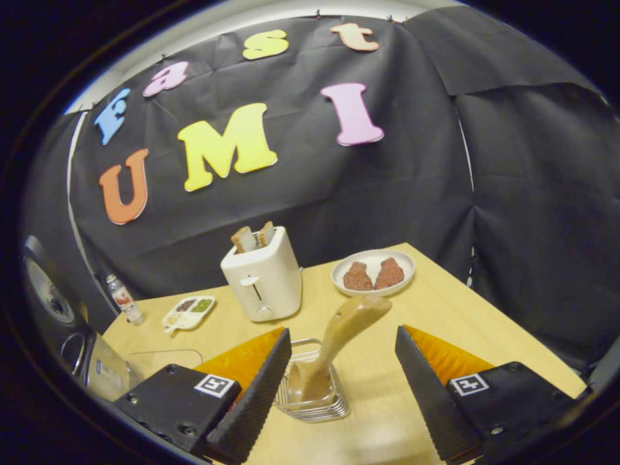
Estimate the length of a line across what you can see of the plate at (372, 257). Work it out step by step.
True size ≈ 19.8 cm
Edge pixels: (332, 272), (413, 272)
Apparent size = 413 - 332 = 81 px
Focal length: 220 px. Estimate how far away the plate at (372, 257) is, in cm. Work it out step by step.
Depth = focal length × true size / apparent size = 220 × 19.8 / 81 = 53.8 cm
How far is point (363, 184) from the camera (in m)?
0.71
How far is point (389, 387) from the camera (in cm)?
23.0
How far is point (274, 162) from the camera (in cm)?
65.6
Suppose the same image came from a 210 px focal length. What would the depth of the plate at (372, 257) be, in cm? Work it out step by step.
Depth = focal length × true size / apparent size = 210 × 19.8 / 81 = 51.3 cm
